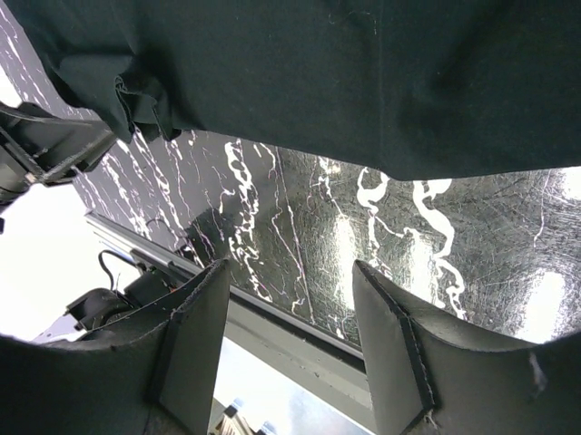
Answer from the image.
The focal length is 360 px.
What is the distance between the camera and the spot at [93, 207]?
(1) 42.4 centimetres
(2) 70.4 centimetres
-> 2
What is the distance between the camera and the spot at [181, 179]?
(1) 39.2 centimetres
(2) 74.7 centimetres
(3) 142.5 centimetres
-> 1
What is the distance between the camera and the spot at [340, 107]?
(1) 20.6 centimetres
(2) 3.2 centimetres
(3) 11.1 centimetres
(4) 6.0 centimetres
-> 1
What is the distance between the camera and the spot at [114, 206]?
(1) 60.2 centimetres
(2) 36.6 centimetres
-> 1
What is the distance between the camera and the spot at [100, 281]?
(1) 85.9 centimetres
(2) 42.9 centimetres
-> 1
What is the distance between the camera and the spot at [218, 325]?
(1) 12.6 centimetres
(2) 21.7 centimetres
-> 1
